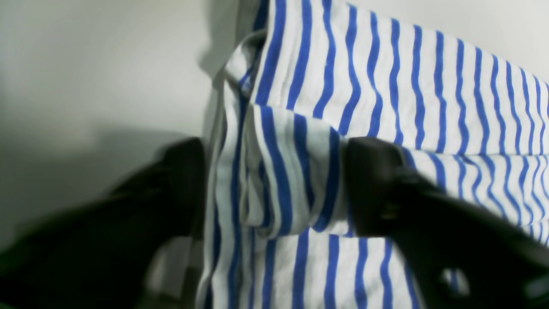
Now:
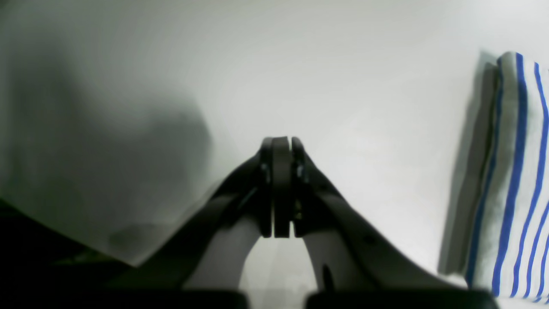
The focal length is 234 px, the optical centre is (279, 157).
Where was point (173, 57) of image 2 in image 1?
out of view
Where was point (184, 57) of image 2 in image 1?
out of view
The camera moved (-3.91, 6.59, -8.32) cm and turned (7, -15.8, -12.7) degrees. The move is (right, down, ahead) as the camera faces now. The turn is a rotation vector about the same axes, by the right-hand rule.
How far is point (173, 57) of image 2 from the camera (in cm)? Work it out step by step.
Same point in image 1: out of view, so can't triangulate
Depth ≈ 20.8 cm
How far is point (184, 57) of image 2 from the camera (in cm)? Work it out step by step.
Same point in image 1: out of view, so can't triangulate
Depth ≈ 20.9 cm
